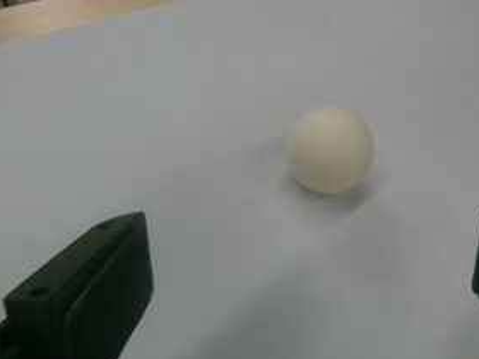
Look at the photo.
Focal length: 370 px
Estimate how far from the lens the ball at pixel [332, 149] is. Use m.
0.157 m
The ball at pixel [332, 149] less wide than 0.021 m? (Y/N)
N
